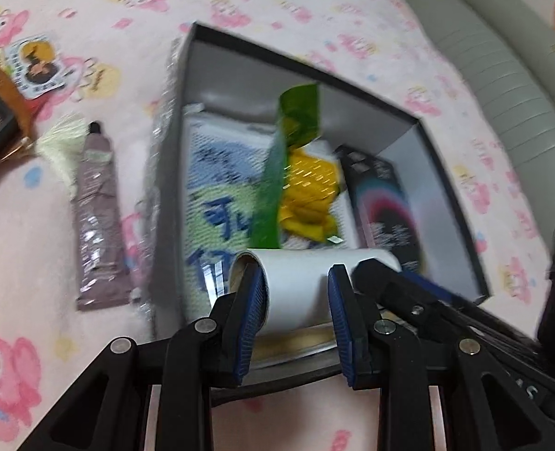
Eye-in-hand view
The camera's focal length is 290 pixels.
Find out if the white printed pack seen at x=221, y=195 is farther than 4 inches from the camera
yes
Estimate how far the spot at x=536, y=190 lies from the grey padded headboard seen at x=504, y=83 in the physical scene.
14 inches
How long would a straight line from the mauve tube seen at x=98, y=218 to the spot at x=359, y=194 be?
9 inches
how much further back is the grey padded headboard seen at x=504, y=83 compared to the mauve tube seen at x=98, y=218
16 inches
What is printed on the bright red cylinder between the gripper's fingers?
The cylinder between the fingers is white, not red, and no print is visible on it.
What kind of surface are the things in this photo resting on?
They are resting on a pale fabric with a pink print.
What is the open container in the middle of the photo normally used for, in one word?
Storage
